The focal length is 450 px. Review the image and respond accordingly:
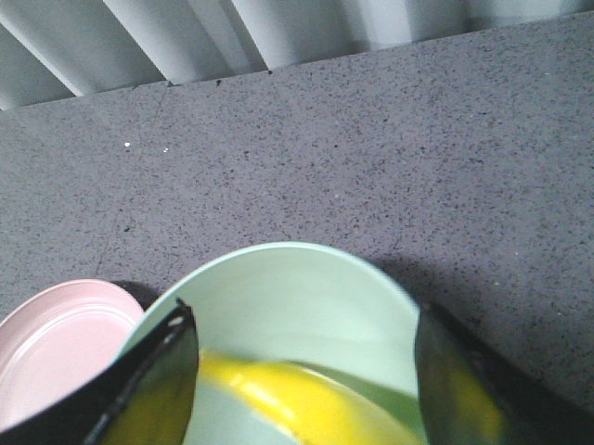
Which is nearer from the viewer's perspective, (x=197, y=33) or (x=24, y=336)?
(x=24, y=336)

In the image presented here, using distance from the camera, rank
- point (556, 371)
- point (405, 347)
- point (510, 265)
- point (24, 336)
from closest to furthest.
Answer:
point (405, 347) < point (556, 371) < point (510, 265) < point (24, 336)

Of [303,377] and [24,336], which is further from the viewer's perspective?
[24,336]

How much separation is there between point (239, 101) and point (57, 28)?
0.238m

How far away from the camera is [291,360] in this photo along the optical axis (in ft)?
0.969

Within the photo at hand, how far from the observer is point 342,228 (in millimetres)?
358

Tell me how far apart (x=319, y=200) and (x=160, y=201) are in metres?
0.165

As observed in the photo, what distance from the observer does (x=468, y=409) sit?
0.080 metres

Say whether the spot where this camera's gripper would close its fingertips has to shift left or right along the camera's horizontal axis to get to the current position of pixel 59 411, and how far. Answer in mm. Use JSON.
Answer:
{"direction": "left", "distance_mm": 39}

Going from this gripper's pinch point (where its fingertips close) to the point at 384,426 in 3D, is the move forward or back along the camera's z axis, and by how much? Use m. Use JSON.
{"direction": "forward", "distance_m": 0.108}

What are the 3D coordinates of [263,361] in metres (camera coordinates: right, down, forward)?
(-0.024, 0.096, 0.296)

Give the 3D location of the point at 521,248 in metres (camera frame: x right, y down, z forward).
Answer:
(0.147, 0.024, 0.304)

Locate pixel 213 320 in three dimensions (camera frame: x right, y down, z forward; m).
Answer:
(-0.054, 0.066, 0.281)

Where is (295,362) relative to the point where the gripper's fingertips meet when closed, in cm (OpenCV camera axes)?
(-0.4, 6.5, 17.7)

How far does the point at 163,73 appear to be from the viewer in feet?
1.812

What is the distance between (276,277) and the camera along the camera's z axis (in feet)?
0.884

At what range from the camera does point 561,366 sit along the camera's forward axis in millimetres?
262

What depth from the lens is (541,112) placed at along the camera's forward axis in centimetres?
35.2

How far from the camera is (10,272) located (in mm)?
463

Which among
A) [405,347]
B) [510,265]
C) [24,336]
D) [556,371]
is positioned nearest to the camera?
[405,347]

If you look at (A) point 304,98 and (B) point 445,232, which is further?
(A) point 304,98

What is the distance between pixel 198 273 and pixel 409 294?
146mm

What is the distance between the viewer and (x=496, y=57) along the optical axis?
1.295ft

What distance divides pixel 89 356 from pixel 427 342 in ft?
1.141

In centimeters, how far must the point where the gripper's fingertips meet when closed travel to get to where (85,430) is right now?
6.0

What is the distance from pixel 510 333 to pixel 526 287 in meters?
0.032

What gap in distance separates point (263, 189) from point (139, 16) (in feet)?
0.811
